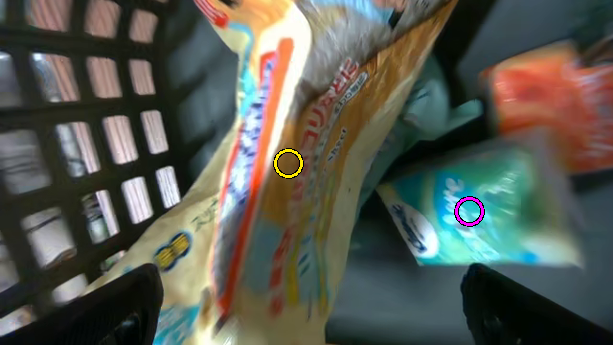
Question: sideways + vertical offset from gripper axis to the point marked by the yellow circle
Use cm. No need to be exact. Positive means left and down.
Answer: [+0, -4]

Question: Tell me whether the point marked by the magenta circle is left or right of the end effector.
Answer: right

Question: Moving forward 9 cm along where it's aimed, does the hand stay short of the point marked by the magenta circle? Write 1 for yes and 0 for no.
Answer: 0

